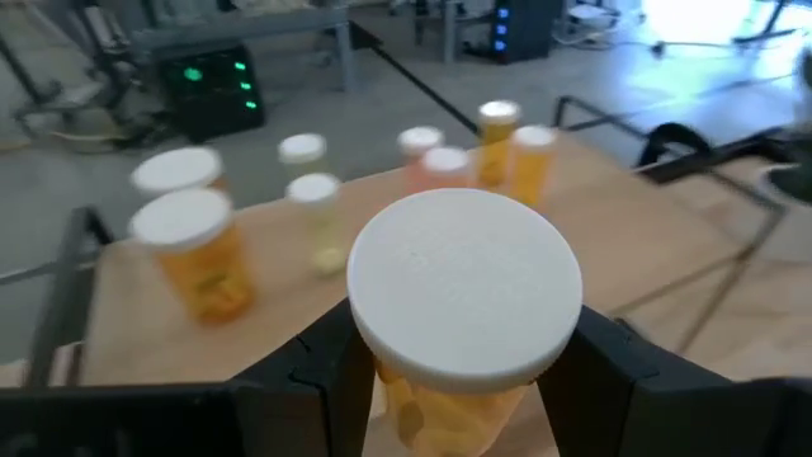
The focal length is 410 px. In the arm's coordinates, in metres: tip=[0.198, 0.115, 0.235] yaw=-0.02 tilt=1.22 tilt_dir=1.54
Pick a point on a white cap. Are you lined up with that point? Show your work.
White cap: at (463, 305)
Spot straight below the gripper: (448, 304)
Offset right in the image ≈ -0.002 m
Offset up in the image ≈ -0.024 m
Image right, in the arm's axes = (cos(yaw), sin(yaw)) = (cos(-0.02), sin(-0.02)) = (1.000, -0.020)
Image up, in the arm's axes = (-sin(yaw), cos(yaw)) = (0.020, 1.000)
Move = offset right × image right + offset up × image up = -0.002 × (1.000, -0.020) + (-0.024) × (0.020, 1.000) = (-0.002, -0.024) m
Target = tip + move = (0.198, 0.115) + (-0.002, -0.024) = (0.196, 0.091) m
Length of the move = √((-0.002)² + (-0.024)²) = 0.024 m
Lined up (within 0.02 m)? 0.024 ≥ 0.02, so no
